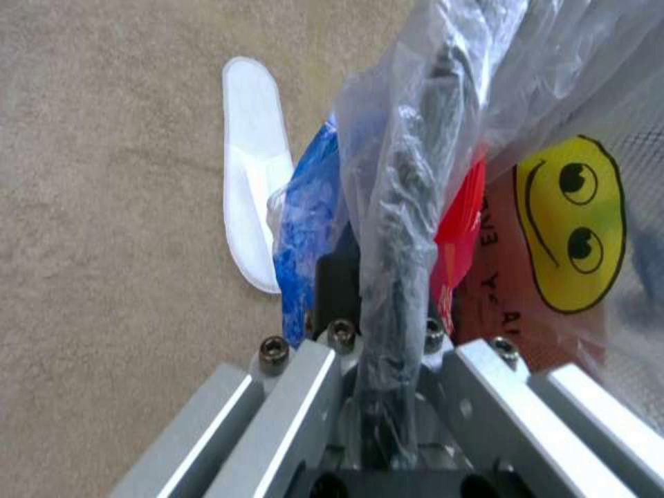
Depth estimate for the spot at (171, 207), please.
About 38.1 cm from the camera.
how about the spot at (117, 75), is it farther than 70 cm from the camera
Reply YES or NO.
NO
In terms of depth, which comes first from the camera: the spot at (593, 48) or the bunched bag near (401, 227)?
Closer: the bunched bag near (401, 227)
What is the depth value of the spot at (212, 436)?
It's 6.9 cm away.
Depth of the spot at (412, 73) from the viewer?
It's about 9.7 cm away.
